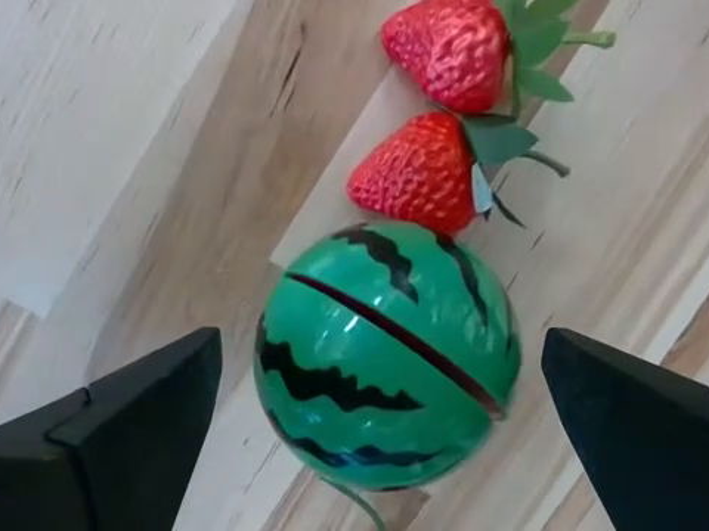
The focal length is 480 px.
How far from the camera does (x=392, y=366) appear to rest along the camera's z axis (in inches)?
3.51

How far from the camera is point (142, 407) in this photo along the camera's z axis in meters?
0.071

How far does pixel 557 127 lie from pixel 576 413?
0.090 meters

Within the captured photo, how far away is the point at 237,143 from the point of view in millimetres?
134

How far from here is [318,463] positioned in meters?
0.097

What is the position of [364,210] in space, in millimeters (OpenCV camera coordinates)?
(3, -16, 142)

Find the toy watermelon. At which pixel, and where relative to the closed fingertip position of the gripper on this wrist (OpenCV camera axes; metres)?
[383,362], offset (-0.004, -0.002, -0.020)

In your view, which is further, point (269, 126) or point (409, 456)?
point (269, 126)

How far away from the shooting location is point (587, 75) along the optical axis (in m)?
0.145

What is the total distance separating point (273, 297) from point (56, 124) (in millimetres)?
80

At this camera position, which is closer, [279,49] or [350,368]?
[350,368]

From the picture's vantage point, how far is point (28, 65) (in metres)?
0.123

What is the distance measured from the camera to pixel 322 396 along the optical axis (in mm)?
91

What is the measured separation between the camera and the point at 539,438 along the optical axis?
16.4 cm

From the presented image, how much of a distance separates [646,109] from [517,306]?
2.88 inches

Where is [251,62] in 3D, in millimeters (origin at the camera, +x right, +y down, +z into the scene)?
(-28, -56, 131)

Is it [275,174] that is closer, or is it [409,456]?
[409,456]

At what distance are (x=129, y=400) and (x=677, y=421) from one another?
3.16 inches
